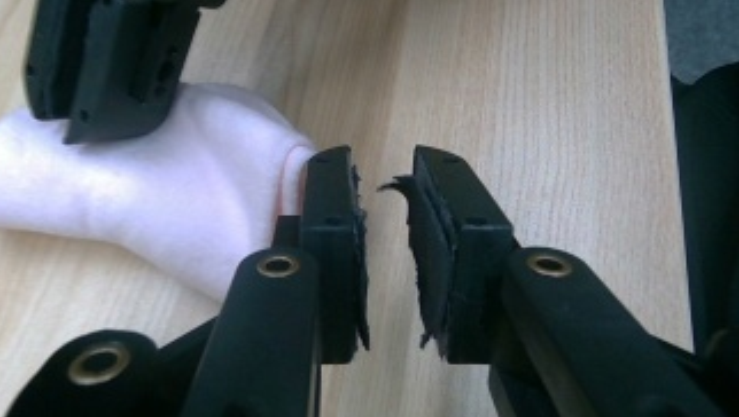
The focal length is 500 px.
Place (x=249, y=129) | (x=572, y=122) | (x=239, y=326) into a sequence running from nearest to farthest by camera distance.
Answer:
(x=239, y=326)
(x=249, y=129)
(x=572, y=122)

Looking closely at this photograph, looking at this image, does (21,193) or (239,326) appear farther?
(21,193)

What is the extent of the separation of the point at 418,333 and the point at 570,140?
0.236 feet

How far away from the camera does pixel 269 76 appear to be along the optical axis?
0.527 ft

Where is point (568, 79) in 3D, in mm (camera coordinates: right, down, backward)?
(61, -40, -156)

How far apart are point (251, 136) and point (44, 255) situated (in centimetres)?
8.3

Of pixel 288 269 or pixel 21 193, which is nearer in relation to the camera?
pixel 288 269

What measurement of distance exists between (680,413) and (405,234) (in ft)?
0.300

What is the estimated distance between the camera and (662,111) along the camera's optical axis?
150 millimetres

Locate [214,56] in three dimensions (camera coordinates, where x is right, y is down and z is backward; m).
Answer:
(-0.052, -0.052, -0.165)

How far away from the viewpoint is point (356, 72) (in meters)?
0.160

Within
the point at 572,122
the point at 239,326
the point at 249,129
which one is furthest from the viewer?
the point at 572,122

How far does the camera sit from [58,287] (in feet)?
0.448

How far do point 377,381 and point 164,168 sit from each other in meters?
0.074

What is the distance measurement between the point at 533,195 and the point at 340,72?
2.79 inches

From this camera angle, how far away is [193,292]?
0.135 metres

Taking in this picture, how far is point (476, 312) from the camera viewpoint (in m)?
0.077

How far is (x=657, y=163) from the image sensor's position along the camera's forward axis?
0.473 ft

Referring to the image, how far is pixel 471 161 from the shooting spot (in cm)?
14.6

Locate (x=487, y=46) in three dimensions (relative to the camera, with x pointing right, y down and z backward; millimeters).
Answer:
(38, -52, -161)

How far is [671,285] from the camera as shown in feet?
0.431

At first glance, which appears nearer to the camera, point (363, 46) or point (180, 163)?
point (180, 163)

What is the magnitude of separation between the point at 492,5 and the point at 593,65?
1.51 inches
